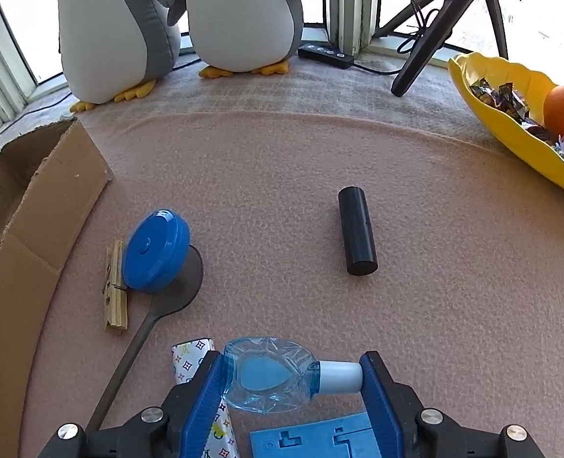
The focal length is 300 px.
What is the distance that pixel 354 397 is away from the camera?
0.399 ft

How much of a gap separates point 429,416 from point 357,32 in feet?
1.253

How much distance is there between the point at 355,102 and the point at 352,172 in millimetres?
103

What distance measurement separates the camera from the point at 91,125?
30.4cm

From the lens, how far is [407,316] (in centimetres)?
14.2

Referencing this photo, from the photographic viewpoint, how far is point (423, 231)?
0.561ft

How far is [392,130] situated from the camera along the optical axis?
22.8cm

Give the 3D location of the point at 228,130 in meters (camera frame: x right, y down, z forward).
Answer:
(-0.045, -0.085, 0.245)

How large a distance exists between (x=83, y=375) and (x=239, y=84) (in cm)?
30.0

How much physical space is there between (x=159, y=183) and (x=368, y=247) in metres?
0.159

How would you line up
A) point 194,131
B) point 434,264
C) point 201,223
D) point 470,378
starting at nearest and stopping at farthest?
point 470,378 < point 434,264 < point 201,223 < point 194,131

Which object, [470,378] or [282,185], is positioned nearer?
[470,378]

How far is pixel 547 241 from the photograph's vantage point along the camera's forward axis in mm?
160

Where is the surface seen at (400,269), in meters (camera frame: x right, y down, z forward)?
(0.066, 0.021, 0.158)

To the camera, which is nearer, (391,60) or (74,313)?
(74,313)

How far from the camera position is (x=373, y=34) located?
32.0 cm

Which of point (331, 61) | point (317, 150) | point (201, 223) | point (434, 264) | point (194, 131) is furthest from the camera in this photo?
point (331, 61)

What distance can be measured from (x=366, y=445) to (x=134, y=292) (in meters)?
0.151

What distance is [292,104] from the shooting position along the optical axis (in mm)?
265

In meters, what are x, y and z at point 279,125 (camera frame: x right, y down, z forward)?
(-0.002, -0.086, 0.241)

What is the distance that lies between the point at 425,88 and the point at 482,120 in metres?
0.104

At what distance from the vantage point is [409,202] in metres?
0.185

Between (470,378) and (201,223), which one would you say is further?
(201,223)
